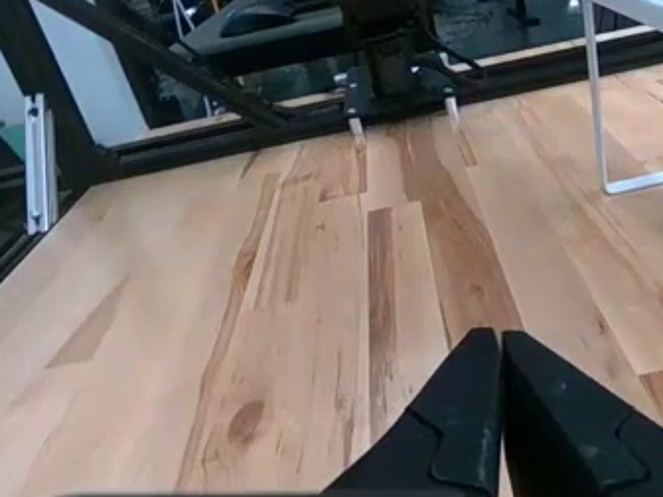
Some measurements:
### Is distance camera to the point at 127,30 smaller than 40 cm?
no

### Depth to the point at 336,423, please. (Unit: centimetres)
33.3 cm

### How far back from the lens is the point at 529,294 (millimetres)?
375 mm

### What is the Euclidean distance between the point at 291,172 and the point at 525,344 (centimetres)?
56.9 cm

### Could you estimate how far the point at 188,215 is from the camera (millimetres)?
623 mm

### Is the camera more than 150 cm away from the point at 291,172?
no

